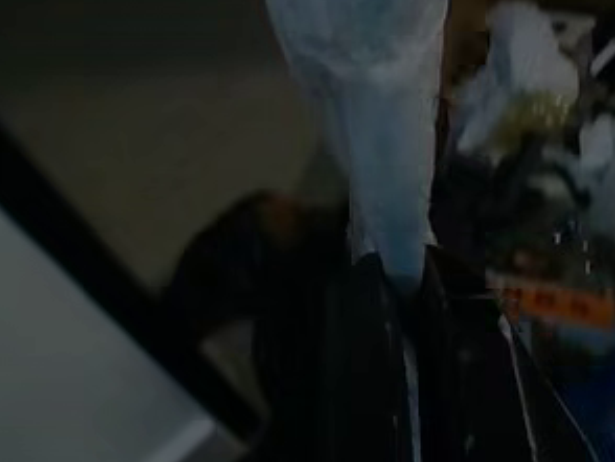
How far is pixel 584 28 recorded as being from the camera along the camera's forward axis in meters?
0.82

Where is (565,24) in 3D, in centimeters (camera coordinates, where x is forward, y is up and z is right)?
(82.6, 20.9, 26.1)

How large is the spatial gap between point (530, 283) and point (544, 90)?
206 millimetres

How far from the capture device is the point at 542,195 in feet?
2.31

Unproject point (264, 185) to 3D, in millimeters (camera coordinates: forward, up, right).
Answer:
(896, 49, -45)

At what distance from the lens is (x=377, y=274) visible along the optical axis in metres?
0.09

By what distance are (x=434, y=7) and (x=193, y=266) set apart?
763 mm

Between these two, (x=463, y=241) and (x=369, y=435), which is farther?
(x=463, y=241)

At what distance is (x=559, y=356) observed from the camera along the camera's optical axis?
0.69 m

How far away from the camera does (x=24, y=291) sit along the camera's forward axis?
1.749 feet

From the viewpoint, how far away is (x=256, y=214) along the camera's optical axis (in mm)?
799

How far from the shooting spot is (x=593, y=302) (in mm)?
611

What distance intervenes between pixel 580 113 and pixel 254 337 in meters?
0.37

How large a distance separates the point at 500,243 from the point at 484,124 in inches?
5.10

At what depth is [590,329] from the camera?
0.64m

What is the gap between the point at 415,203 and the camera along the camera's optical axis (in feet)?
0.30

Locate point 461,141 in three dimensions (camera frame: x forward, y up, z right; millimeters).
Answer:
(775, 84, 144)
